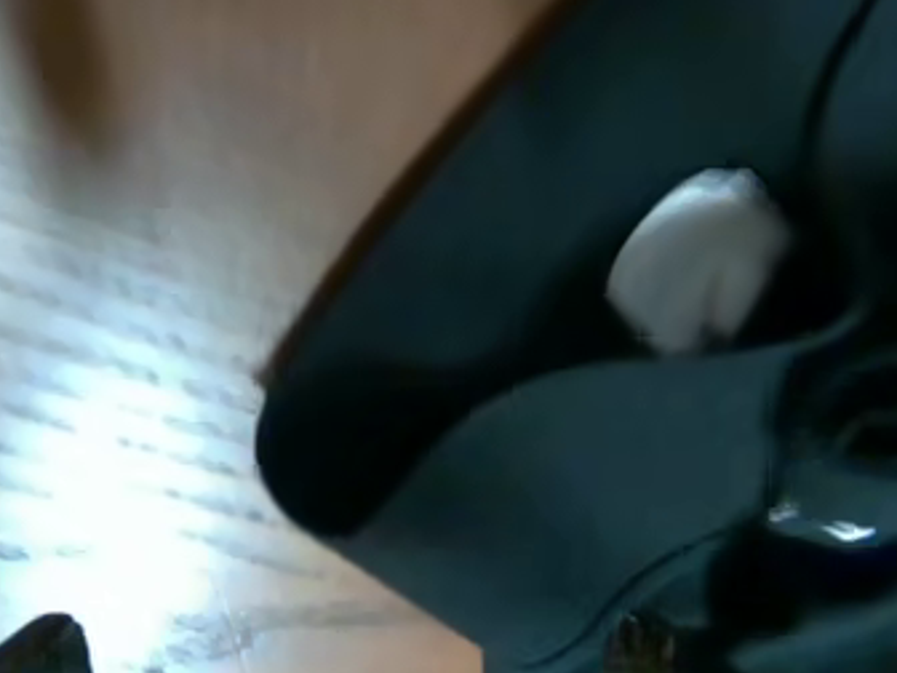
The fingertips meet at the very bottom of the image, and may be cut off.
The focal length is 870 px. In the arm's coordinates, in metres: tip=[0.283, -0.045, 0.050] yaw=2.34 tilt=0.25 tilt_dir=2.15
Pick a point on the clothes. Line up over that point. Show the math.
Clothes: at (823, 482)
Going straight down, the gripper lands at: (258, 378)
Error right in the image ≈ 0.115 m
Error up in the image ≈ -0.033 m
Image right, in the arm's axes = (cos(yaw), sin(yaw)) = (cos(2.34), sin(2.34)) = (-0.696, 0.718)
Image up, in the arm's axes = (-sin(yaw), cos(yaw)) = (-0.718, -0.696)
Move = error right × image right + error up × image up = 0.115 × (-0.696, 0.718) + (-0.033) × (-0.718, -0.696) = (-0.056, 0.106) m
Goal = tip + move = (0.283, -0.045) + (-0.056, 0.106) = (0.227, 0.061) m
Length of the move = √((-0.056)² + 0.106²) = 0.120 m
Lined up before moving (within 0.02 m)? 0.120 ≥ 0.02, so no
